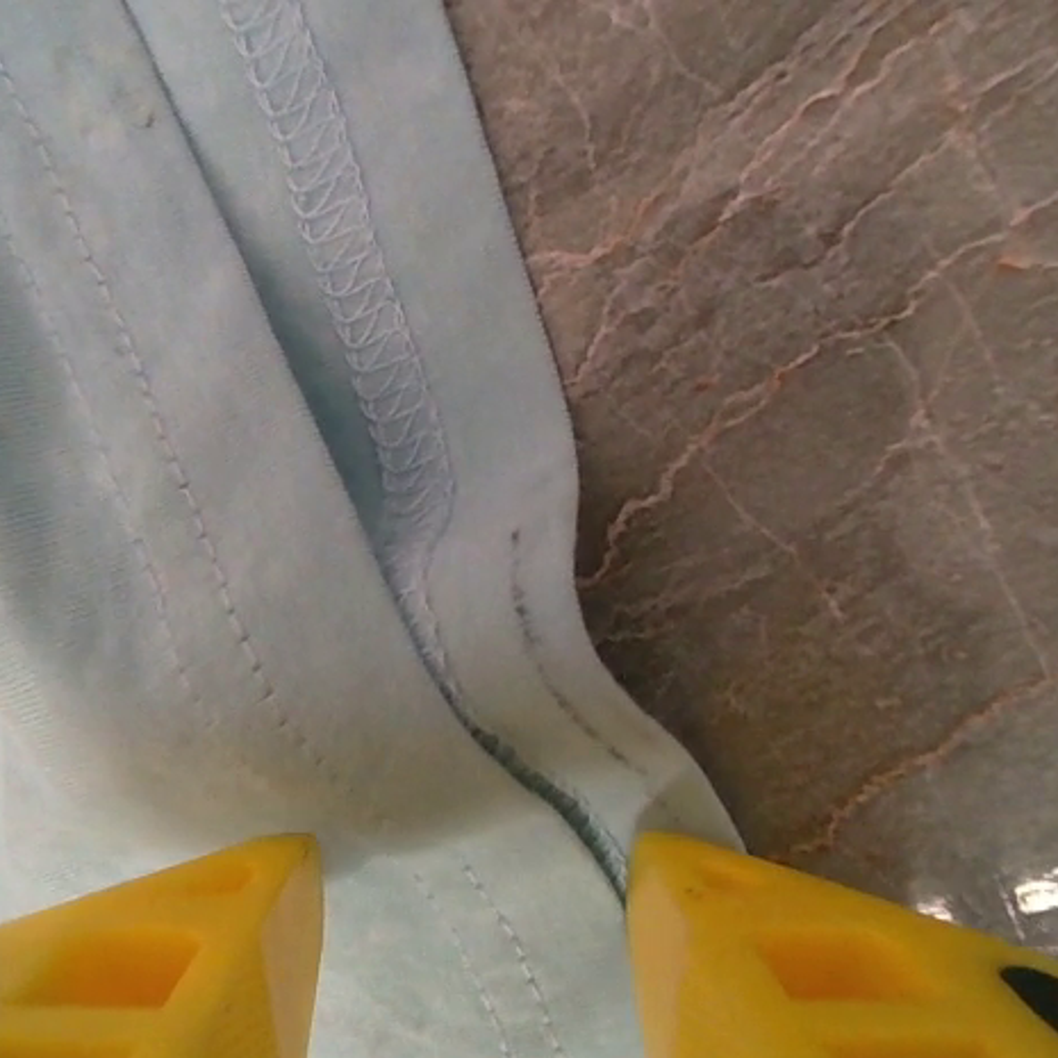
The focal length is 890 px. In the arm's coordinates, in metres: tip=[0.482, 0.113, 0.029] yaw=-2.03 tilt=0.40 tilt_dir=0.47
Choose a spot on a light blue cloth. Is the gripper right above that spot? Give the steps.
Light blue cloth: at (155, 499)
Going straight down, the gripper lands at: (490, 845)
Gap right in the image ~ -0.037 m
Gap up in the image ~ 0.037 m
Image right, in the arm's axes = (cos(yaw), sin(yaw)) = (cos(-2.03), sin(-2.03)) = (-0.443, -0.896)
Image up, in the arm's axes = (-sin(yaw), cos(yaw)) = (0.896, -0.443)
Move = gap right * image right + gap up * image up = -0.037 * (-0.443, -0.896) + 0.037 * (0.896, -0.443) = (0.050, 0.017) m
New position = tip + move = (0.482, 0.113) + (0.050, 0.017) = (0.532, 0.130) m
Length of the move = sqrt(0.050**2 + 0.017**2) = 0.053 m
Lined up (within 0.02 m)? 0.053 >= 0.02, so no
